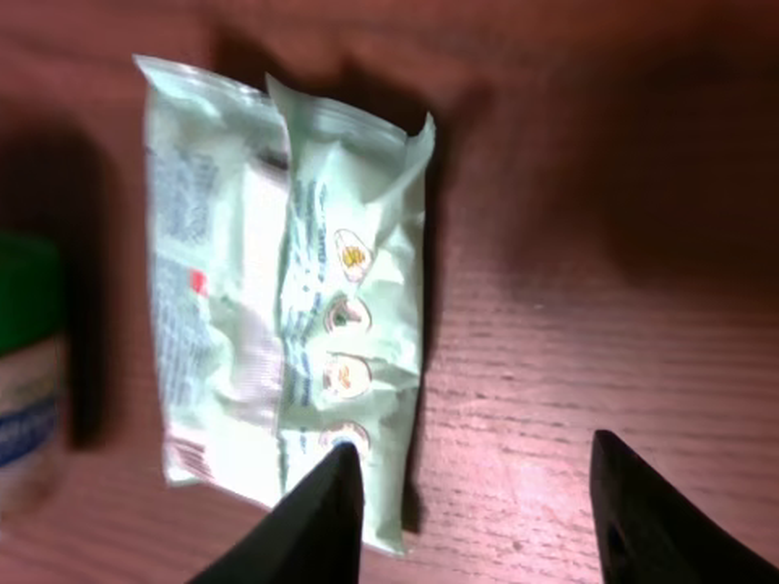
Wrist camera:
How far vertically does the green glove pack at [286, 200] sit from the gripper's forward line, in the gripper's own frame in cm? Roughly is fine. Digits only. Use signs: + is up. +4
Left of the end effector or right of it, where's the jar at [5, 266]? left
how far left or right do the fingers have to go to be in line with the green glove pack at [286, 200]
[cm] Roughly is fine. Digits only. Count left as positive. +4
Figure out if the end effector must move up or down in its own image frame to point at the jar at [5, 266]. up
the depth at the jar at [5, 266] in cm? Roughly is fine. Digits only. 14
